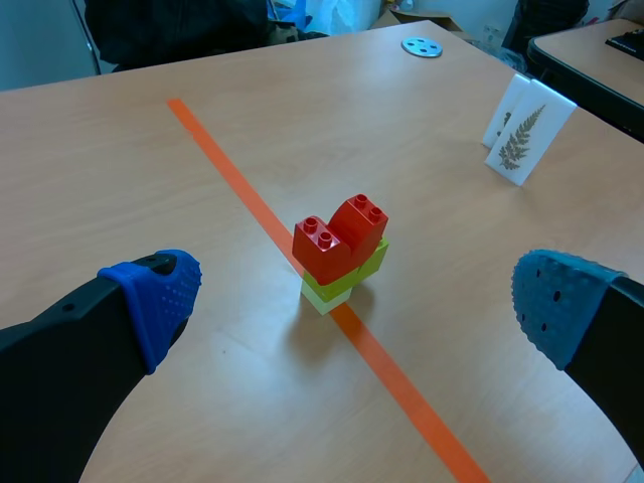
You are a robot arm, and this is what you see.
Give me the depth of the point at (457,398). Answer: 0.308 metres
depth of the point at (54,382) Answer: 0.067 metres
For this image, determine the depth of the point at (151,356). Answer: 0.093 metres
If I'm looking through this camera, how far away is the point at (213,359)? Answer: 0.303 metres
